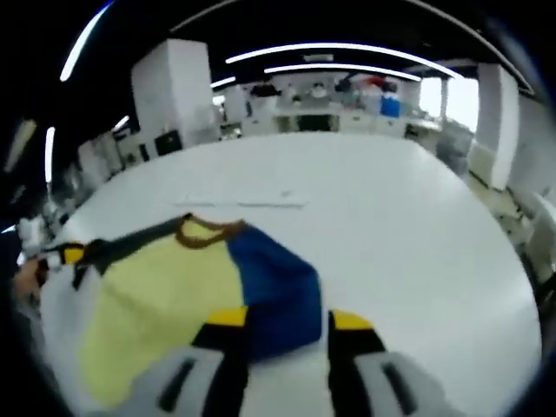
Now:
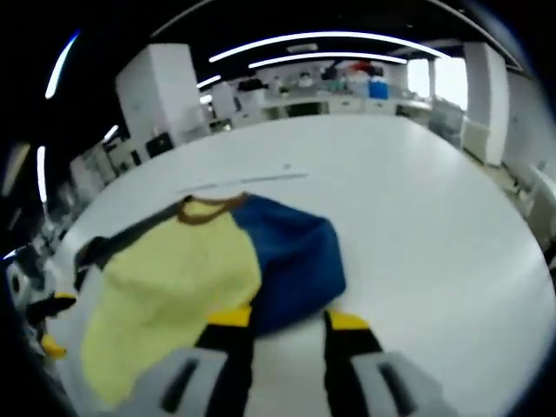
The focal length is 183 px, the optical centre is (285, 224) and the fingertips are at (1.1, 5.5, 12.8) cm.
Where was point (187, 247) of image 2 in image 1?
[181, 270]
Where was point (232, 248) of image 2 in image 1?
[223, 280]
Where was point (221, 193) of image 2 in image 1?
[220, 215]
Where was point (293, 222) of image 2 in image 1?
[282, 265]
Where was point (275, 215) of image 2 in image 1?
[267, 252]
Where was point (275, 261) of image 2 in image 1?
[260, 305]
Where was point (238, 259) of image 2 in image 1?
[227, 293]
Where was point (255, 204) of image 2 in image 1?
[250, 236]
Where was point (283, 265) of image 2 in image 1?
[268, 308]
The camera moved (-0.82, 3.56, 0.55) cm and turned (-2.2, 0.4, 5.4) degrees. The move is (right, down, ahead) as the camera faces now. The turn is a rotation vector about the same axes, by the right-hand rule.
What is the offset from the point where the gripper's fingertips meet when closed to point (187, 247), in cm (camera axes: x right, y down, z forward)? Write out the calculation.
Same point in image 1: (181, 270)
Lens distortion: too large to triangulate
Depth by eye: about 20.1 cm
Right of the camera: about -12.1 cm
Down from the camera: about 2.7 cm
From the fingertips = (right, down, depth) - fingertips = (-12.1, 2.7, 20.1) - (1.1, 5.5, 12.8) = (-13.2, -2.8, 7.3) cm
Would closing now pinch that exact spot? no
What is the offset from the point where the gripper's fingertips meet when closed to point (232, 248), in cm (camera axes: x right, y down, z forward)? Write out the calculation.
Same point in image 1: (223, 280)
Lens distortion: too large to triangulate
Depth by eye: about 17.8 cm
Right of the camera: about -5.4 cm
Down from the camera: about 2.3 cm
From the fingertips = (right, down, depth) - fingertips = (-5.4, 2.3, 17.8) - (1.1, 5.5, 12.8) = (-6.5, -3.2, 5.0) cm
Would closing now pinch that exact spot? no
